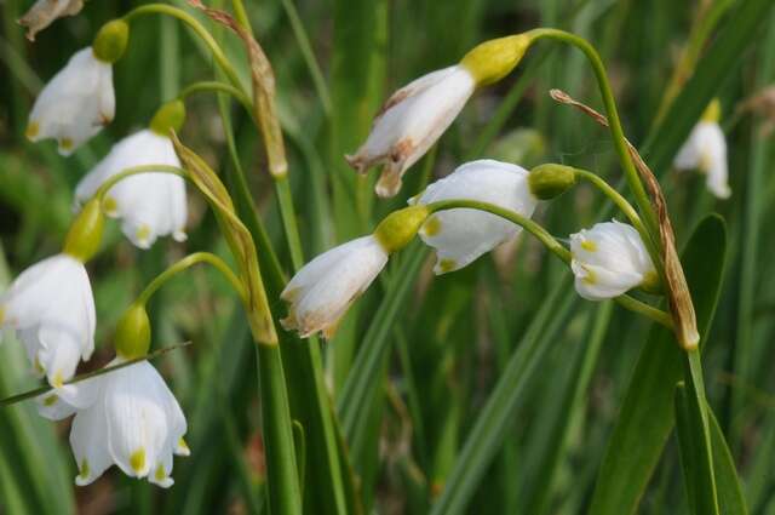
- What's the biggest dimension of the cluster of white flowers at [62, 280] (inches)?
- It's about 2.3 inches long.
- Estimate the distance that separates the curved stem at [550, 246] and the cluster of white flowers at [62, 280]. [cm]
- Around 6.1 centimeters, point to point.
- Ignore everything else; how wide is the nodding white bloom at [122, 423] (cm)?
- Around 2.0 centimeters, I'd say.
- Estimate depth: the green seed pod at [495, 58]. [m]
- About 0.240 meters.
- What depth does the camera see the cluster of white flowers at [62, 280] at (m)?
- Somewhere near 0.245 meters.
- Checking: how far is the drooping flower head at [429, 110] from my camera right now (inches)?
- It's about 9.2 inches away.
